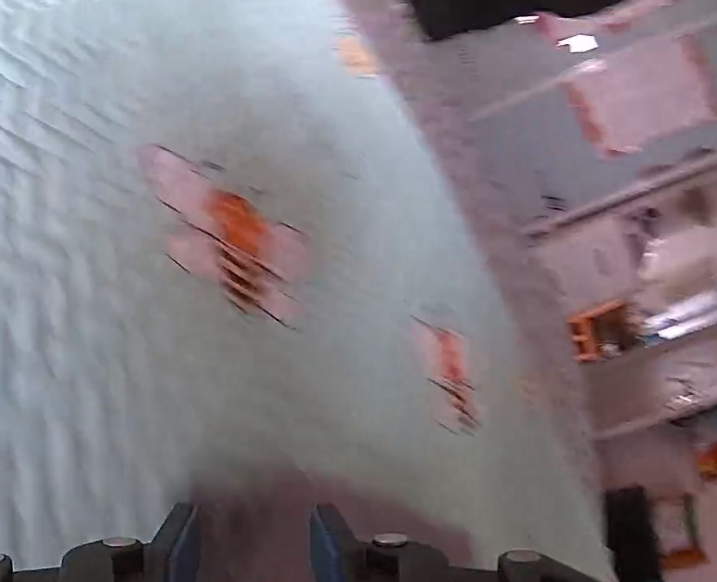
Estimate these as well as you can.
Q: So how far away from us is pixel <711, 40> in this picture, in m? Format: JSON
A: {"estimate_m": 2.05}
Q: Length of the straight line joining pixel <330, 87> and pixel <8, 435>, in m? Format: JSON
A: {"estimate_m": 0.49}
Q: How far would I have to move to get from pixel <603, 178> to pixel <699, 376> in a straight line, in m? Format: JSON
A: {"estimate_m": 1.14}
